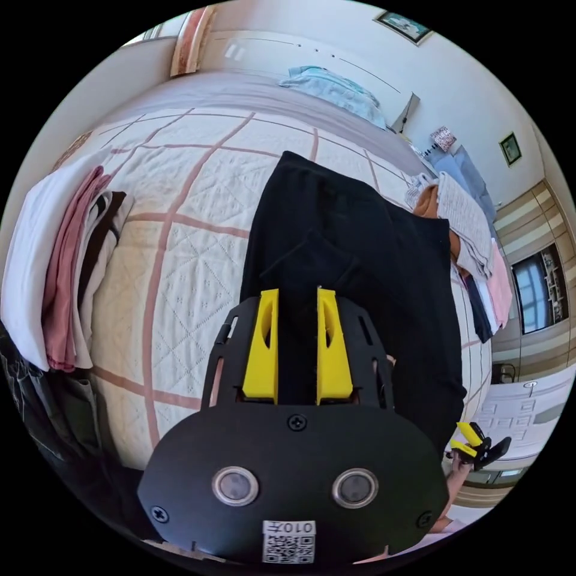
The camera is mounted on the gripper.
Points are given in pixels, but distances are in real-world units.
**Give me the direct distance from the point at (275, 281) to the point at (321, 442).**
Taking depth into account, the point at (275, 281) and the point at (321, 442) are 6.0 inches apart.

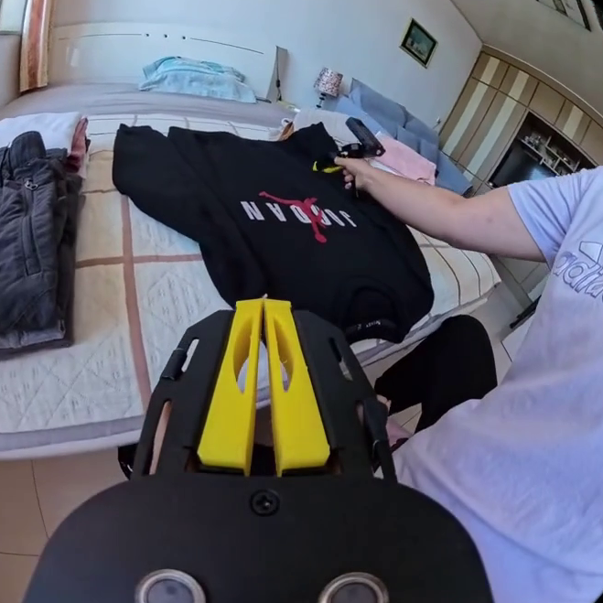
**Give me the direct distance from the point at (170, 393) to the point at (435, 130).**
Taking depth into account, the point at (170, 393) and the point at (435, 130) are 182.7 inches apart.

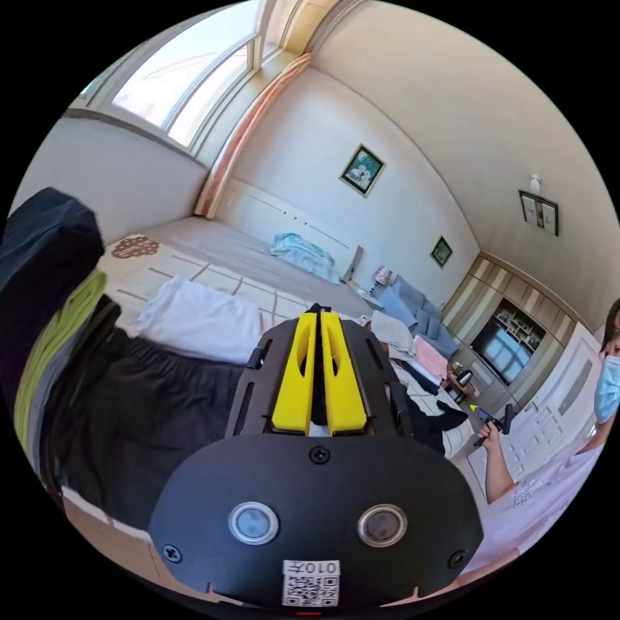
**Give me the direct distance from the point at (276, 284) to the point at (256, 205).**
Taking depth into account, the point at (276, 284) and the point at (256, 205) are 54.6 inches apart.

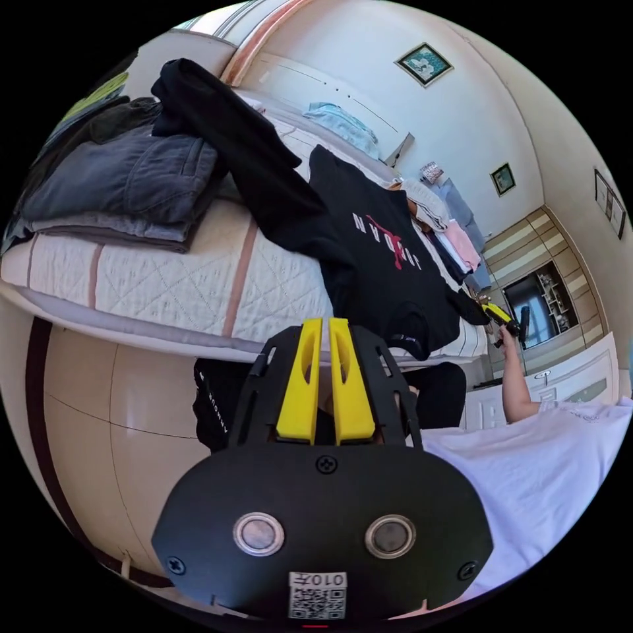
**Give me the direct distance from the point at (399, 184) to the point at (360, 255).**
Taking depth into account, the point at (399, 184) and the point at (360, 255) are 32.8 inches apart.

